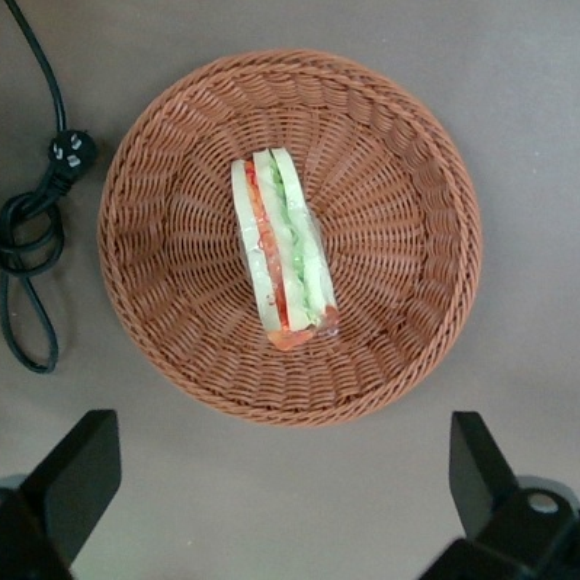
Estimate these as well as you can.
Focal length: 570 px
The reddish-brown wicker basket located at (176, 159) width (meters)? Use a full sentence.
The span of the reddish-brown wicker basket located at (176, 159) from edge to edge is 0.29 m.
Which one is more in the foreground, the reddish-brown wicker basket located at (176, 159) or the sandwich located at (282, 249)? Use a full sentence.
Of the reddish-brown wicker basket located at (176, 159) and the sandwich located at (282, 249), the lower depth value goes to the sandwich.
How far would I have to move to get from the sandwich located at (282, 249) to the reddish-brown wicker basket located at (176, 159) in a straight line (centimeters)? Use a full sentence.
The segment joining the sandwich located at (282, 249) and the reddish-brown wicker basket located at (176, 159) has a length of 13 cm.
